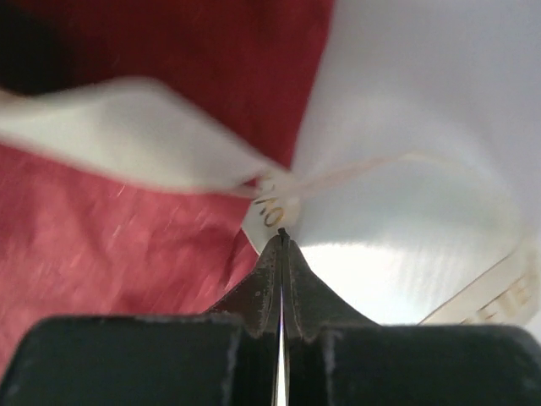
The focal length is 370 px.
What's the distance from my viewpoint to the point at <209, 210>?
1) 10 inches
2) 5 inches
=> 2
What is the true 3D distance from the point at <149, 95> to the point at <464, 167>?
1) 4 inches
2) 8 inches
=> 1
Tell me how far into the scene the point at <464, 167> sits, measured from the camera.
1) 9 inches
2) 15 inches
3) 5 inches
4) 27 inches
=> 3
